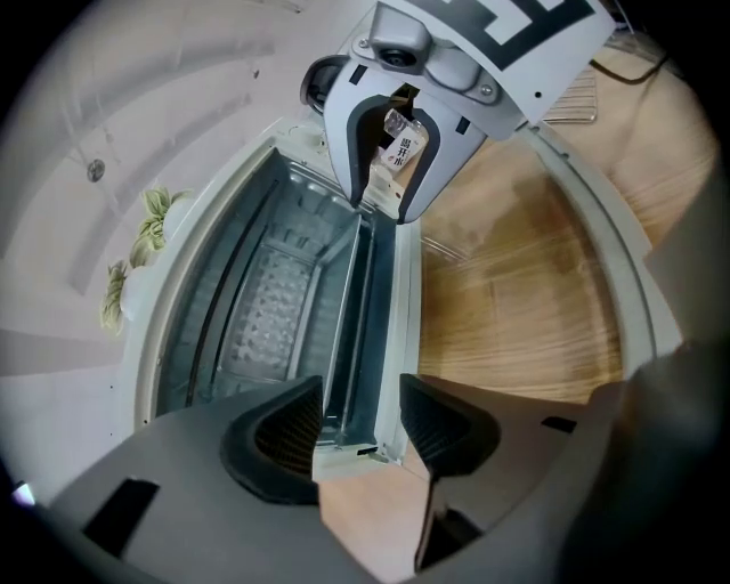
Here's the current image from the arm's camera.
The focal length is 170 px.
Q1. I'd like the distance from the camera to the spot at pixel 365,277. (in millimeters)
A1. I'd say 265 mm.

Q2. Which has more distance from the camera: the spot at pixel 501,288 or the spot at pixel 262,288?
A2. The spot at pixel 262,288 is more distant.

Q3. I want to know how far the spot at pixel 318,268 is from the camera. (in millimeters)
A3. Roughly 400 mm.

Q4. Please tell me whether the spot at pixel 268,353 or the spot at pixel 485,199 is farther from the camera.
A4. That would be the spot at pixel 268,353.

Q5. Quick sanity check: the spot at pixel 322,449 more than 90 mm out from the camera? Answer yes or no.
A5. yes

Q6. How far off is the spot at pixel 485,199 from the spot at pixel 318,268 in millimeters?
A6. Around 348 mm.

